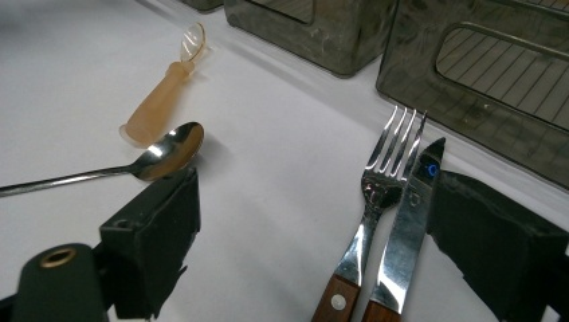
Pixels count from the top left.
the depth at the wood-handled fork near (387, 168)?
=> Depth: 16.4cm.
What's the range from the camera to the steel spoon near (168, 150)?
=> The depth is 16.0cm.
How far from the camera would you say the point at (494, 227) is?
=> That's 6.7cm.
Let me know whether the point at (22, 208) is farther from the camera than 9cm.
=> Yes.
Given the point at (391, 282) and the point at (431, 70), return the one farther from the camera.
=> The point at (431, 70) lies farther out.
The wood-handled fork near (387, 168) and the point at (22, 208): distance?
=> Just about 20.5cm.
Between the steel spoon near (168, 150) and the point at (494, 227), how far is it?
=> Best guess: 14.8cm.
